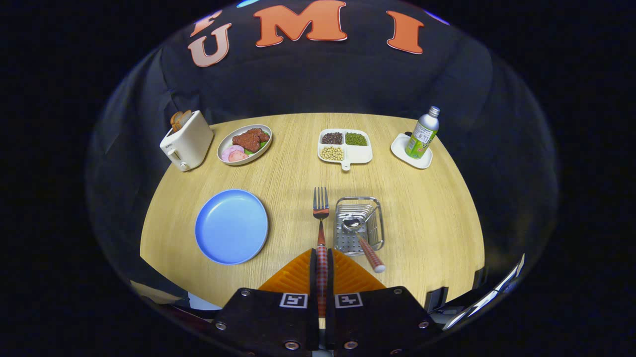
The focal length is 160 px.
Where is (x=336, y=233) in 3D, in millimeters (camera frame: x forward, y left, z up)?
(290, -26, -103)

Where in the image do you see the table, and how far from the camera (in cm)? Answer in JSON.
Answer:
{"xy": [422, 218], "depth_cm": 32.6}

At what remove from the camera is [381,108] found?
0.628 meters

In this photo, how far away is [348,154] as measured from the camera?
43.2 cm

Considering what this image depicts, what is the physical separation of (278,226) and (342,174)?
0.212 m

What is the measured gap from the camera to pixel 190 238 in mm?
311

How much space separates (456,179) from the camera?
0.383 meters

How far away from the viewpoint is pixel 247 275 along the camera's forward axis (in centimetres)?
26.7

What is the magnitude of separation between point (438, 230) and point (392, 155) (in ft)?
0.905

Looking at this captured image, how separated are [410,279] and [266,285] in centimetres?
31.3

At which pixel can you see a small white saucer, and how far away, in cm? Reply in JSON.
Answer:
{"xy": [401, 147], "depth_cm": 45.1}

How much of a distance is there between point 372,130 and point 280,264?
532 mm

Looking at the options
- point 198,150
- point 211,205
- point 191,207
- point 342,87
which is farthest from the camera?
point 342,87

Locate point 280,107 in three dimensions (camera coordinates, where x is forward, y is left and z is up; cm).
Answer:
(66.6, 19.3, 42.1)

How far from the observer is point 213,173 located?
43.9 centimetres

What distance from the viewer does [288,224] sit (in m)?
0.339

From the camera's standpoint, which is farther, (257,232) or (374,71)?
(374,71)

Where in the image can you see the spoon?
(360, 235)

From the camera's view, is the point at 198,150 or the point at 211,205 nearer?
the point at 211,205

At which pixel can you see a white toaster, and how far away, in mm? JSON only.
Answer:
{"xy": [187, 140], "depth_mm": 368}

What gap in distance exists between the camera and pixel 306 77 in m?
0.519

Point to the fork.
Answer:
(321,218)
